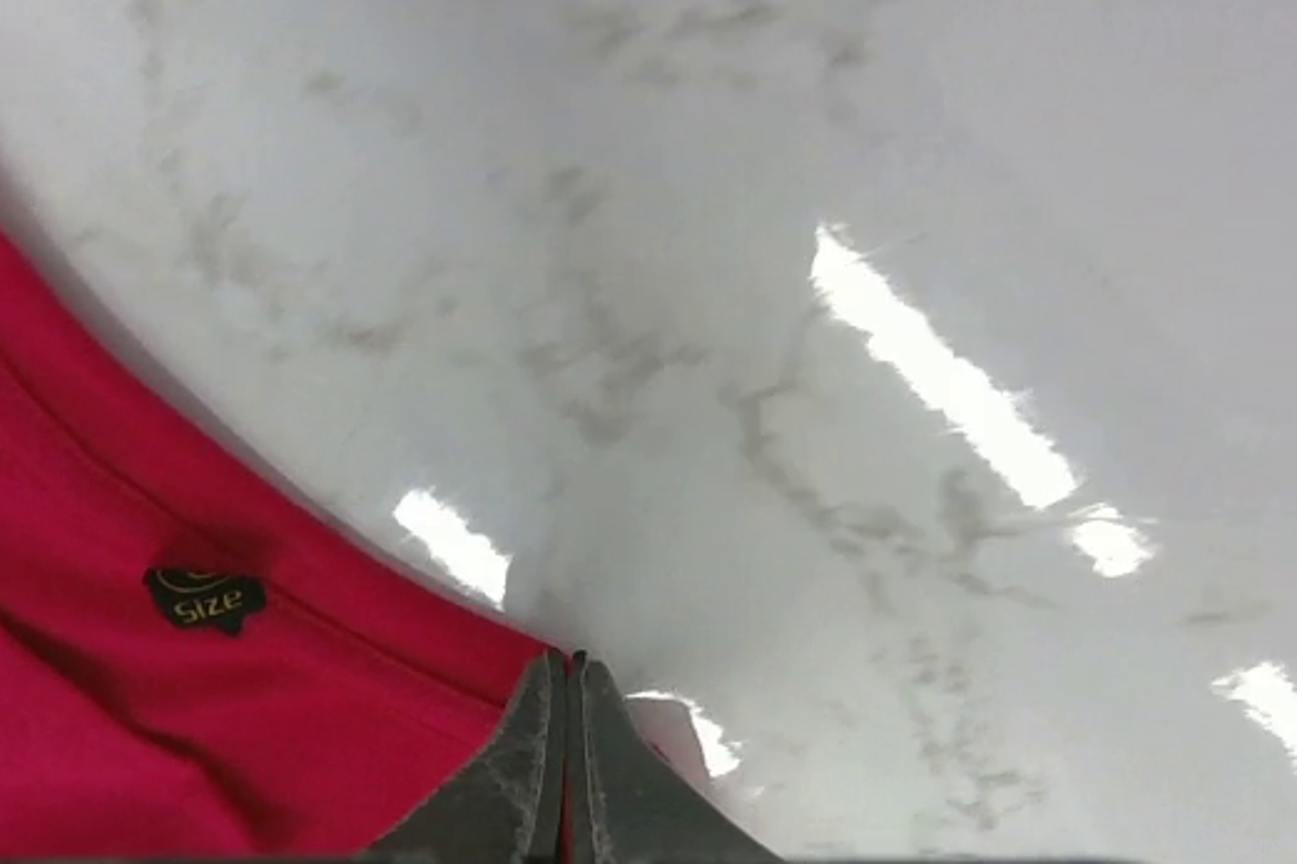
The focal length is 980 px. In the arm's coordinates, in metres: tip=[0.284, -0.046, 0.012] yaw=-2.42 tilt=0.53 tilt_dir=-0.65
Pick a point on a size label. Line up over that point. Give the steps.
Size label: pixel (205, 598)
Going straight down, the gripper lands at: (570, 674)
Gap right in the image ~ -0.055 m
Gap up in the image ~ 0.013 m
Image right, in the arm's axes = (cos(yaw), sin(yaw)) = (cos(-2.42), sin(-2.42)) = (-0.751, -0.661)
Image up, in the arm's axes = (-sin(yaw), cos(yaw)) = (0.661, -0.751)
Move = gap right * image right + gap up * image up = -0.055 * (-0.751, -0.661) + 0.013 * (0.661, -0.751) = (0.050, 0.027) m
Target = tip + move = (0.284, -0.046) + (0.050, 0.027) = (0.334, -0.019) m
Length of the move = sqrt(0.050**2 + 0.027**2) = 0.057 m
Already lined up (within 0.02 m)? 0.057 >= 0.02, so no
